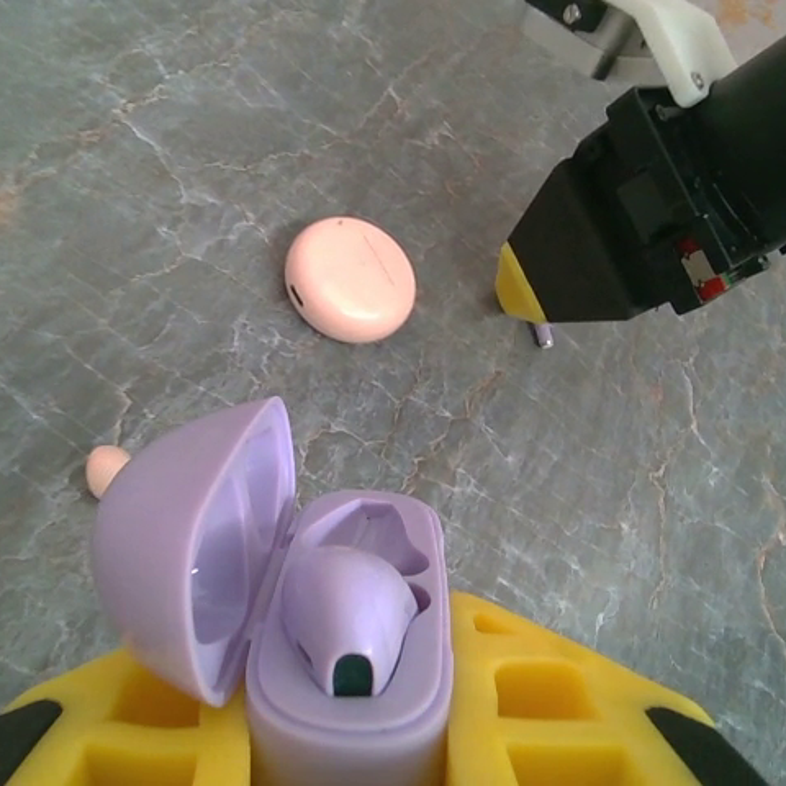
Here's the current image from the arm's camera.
Question: Given a 10 cm finger opening, is the closed pink case at (x=349, y=279) too wide? Write 1 for yes and 0 for no.
Answer: 0

Question: Against the open lilac case at (x=349, y=739), is the closed pink case at (x=349, y=279) farther from or nearer to the camera? Reply farther or closer.
Answer: farther

Question: Which way in the image, up or down, should the robot move the open lilac case at (x=349, y=739) to put it at the closed pink case at (x=349, y=279)?
Answer: up

